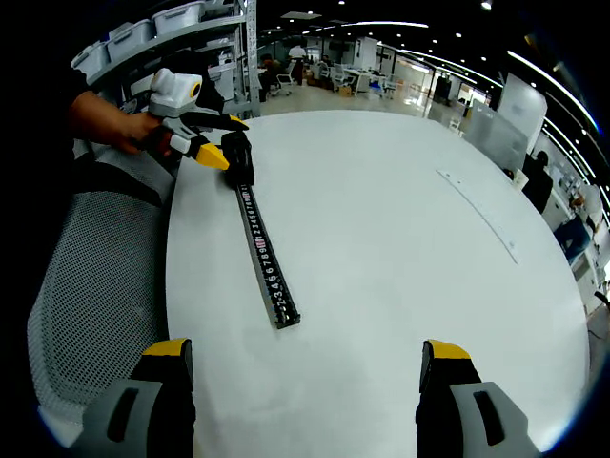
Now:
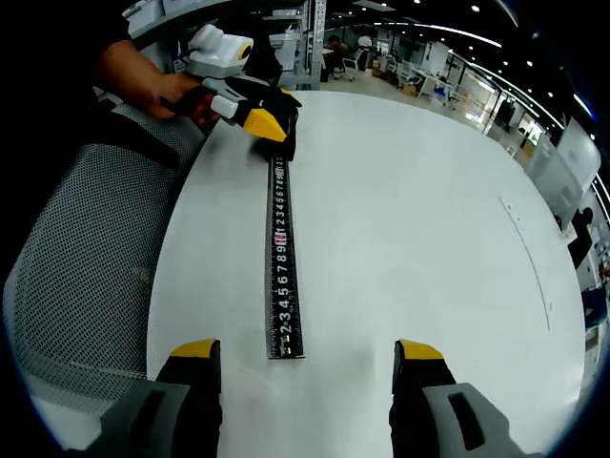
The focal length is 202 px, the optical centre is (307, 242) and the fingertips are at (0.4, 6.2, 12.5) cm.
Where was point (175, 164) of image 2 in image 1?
[157, 202]
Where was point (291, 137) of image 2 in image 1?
[249, 166]
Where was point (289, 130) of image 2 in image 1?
[246, 160]
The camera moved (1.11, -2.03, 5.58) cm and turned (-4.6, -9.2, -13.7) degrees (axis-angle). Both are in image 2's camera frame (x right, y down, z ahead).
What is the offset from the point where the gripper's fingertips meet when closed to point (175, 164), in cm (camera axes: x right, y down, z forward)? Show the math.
Same point in image 1: (157, 202)
Lens distortion: significant, but it mostly cancels in the depth
Corrected for the turn = (157, 202) rotated by (4.6, 9.2, 13.7) degrees = (213, 161)
Parallax in x = 213 − 175 = 38 px
Pixels from centre = 213 − 307 = -94 px
Depth = (focal length × move right − pixels from centre × move ahead) ÷ parallax = (202 × 1.11 − (-94) × 5.58) ÷ 38 = (224.22 − (-524.52)) ÷ 38 = 748.74 ÷ 38 = 19.7 cm
Right of the camera ≈ -16.2 cm
Down from the camera ≈ -9.6 cm
Offset = (right, down, depth) − fingertips = (-16.2, -9.6, 19.7) − (0.4, 6.2, 12.5) = (-16.6, -15.8, 7.2) cm
Would closing now pinch that exact spot? no
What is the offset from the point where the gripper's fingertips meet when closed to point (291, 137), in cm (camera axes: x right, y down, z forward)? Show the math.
Same point in image 1: (249, 166)
Lens distortion: too large to triangulate
Depth ≈ 23.7 cm
Right of the camera ≈ -2.1 cm
Down from the camera ≈ -13.6 cm
Offset = (right, down, depth) − fingertips = (-2.1, -13.6, 23.7) − (0.4, 6.2, 12.5) = (-2.5, -19.8, 11.2) cm
Would closing now pinch that exact spot? no
